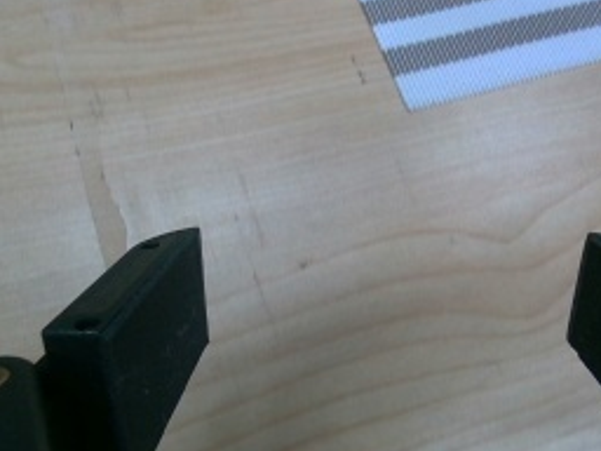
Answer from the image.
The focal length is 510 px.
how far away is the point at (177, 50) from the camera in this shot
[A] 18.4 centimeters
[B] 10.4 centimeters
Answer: A
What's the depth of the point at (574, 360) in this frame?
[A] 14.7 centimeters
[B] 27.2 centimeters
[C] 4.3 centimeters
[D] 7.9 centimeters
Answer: A
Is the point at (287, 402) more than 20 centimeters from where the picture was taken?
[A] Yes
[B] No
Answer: B
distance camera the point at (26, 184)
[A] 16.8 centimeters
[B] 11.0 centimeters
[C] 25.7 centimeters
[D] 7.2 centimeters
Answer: A
